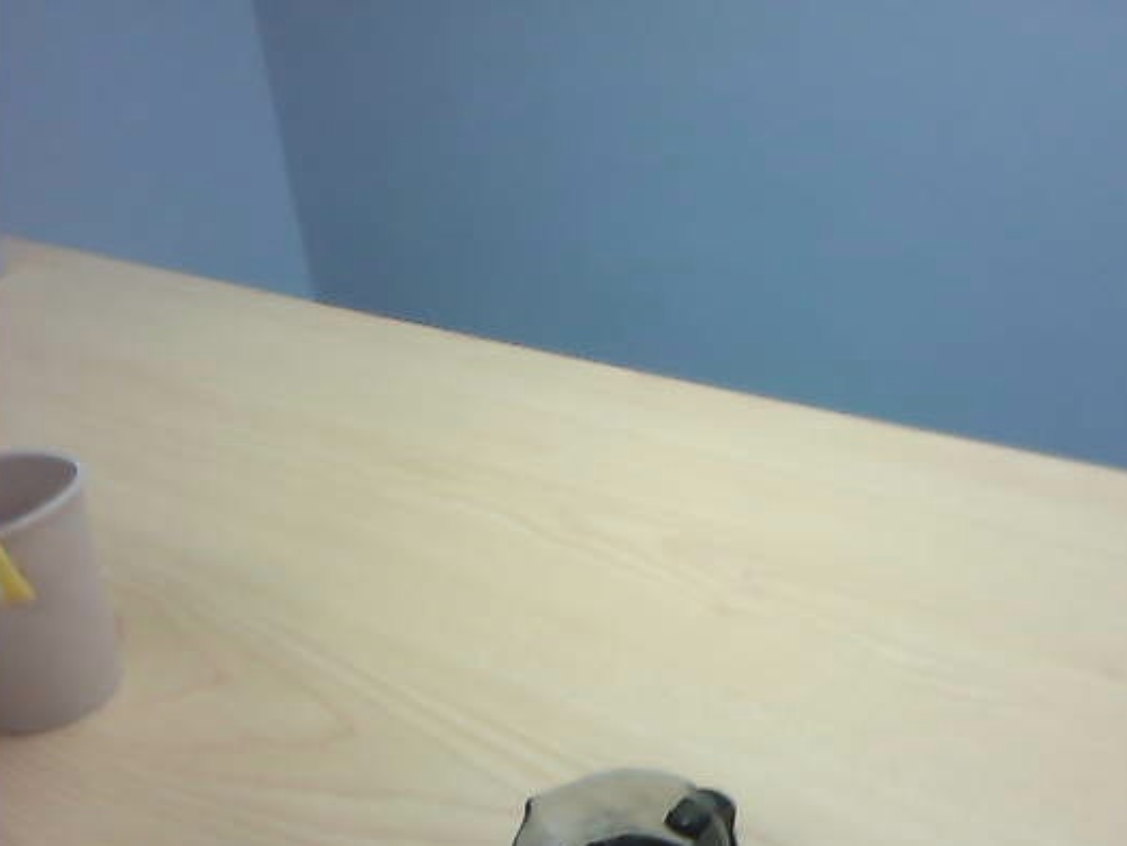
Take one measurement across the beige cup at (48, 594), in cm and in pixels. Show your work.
True span ≈ 10.7 cm
Endpoints: (48, 455), (48, 727)
Span in the image = 727 - 455 = 272 px
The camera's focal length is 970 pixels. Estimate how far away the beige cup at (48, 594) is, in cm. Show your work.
Distance = focal length × true span / span in the image = 970 × 10.7 / 272 = 38.2 cm
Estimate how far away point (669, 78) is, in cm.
160.2
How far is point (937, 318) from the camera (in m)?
1.610
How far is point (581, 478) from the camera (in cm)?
56.3
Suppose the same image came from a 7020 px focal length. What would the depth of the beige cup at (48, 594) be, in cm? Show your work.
Distance = focal length × true span / span in the image = 7020 × 10.7 / 272 = 276.2 cm
